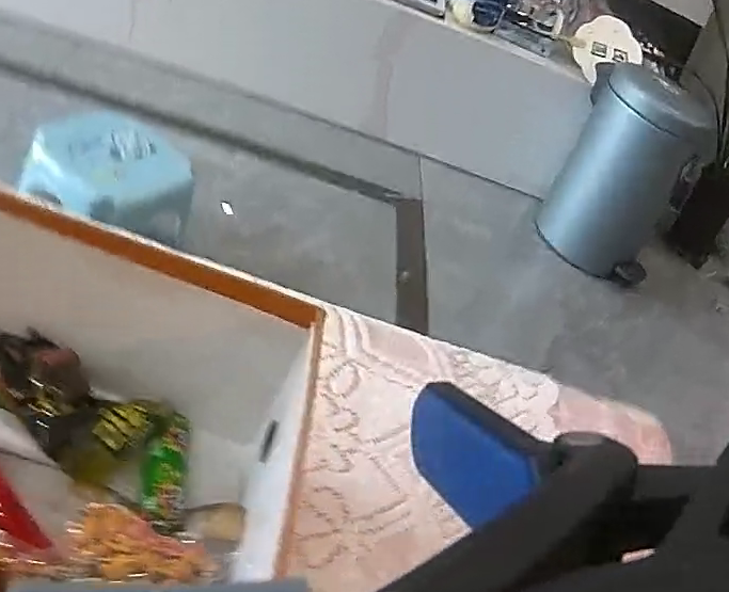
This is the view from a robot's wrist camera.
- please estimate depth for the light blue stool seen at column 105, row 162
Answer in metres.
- 1.05 meters
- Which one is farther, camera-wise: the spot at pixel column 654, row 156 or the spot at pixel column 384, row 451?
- the spot at pixel column 654, row 156
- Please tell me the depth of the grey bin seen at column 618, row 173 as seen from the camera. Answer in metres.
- 1.53 meters
